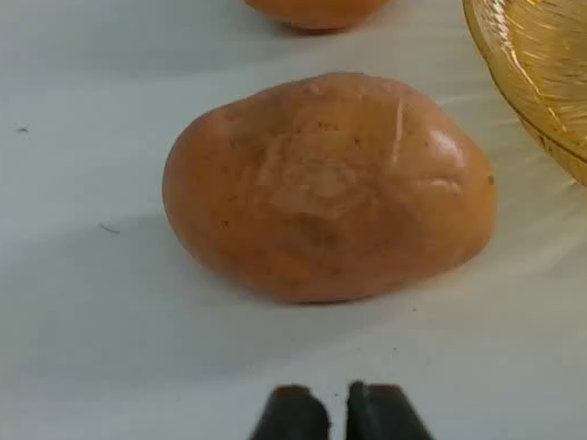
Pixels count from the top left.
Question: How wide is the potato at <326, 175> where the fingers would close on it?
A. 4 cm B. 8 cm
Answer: B

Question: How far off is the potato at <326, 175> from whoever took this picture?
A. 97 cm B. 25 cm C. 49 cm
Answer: B

